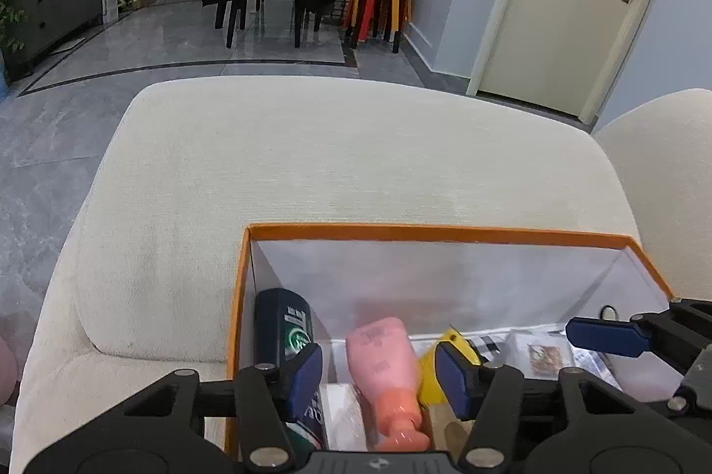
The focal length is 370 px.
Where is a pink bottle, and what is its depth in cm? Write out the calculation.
Location: (384, 368)
Edge pixels: (361, 398), (419, 379)
Size in pixels = sqrt((419 - 361)^2 + (398 - 379)^2) = 61 px
Real size ≈ 3.7 cm
Depth = focal length * real size / size in pixels = 370 * 3.7 / 61 = 22.4 cm
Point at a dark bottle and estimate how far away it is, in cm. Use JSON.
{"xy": [283, 326], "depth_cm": 20.7}
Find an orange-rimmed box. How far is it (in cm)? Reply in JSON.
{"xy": [436, 231], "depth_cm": 21.5}
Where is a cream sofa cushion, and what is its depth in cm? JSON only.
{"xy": [328, 156], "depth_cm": 30.6}
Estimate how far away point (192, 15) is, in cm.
202.3
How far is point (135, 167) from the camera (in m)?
0.264
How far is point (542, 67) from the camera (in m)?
1.555
